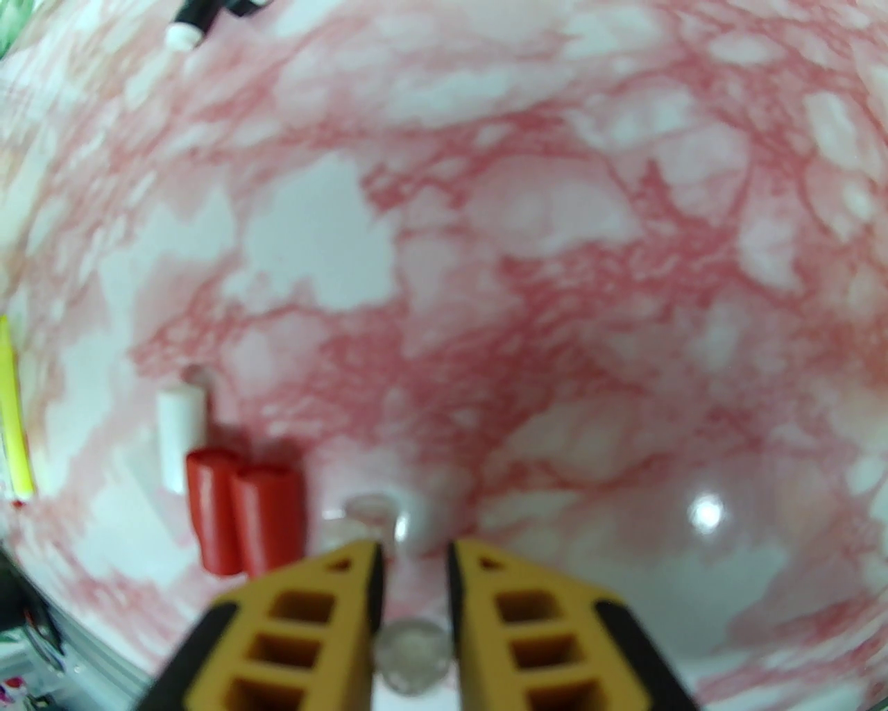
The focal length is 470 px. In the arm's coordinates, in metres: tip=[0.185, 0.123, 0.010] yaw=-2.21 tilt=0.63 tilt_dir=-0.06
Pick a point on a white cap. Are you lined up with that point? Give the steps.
White cap: at (181, 431)
Where the gripper would land if lowered straight down: (446, 543)
Offset right in the image ≈ -0.075 m
Offset up in the image ≈ 0.023 m
Image right, in the arm's axes = (cos(yaw), sin(yaw)) = (cos(-2.21), sin(-2.21)) = (-0.597, -0.803)
Image up, in the arm's axes = (-sin(yaw), cos(yaw)) = (0.803, -0.597)
Move = offset right × image right + offset up × image up = -0.075 × (-0.597, -0.803) + 0.023 × (0.803, -0.597) = (0.063, 0.046) m
Target = tip + move = (0.185, 0.123) + (0.063, 0.046) = (0.248, 0.169) m
Length of the move = √(0.063² + 0.046²) = 0.078 m
Lined up (within 0.02 m)? 0.078 ≥ 0.02, so no
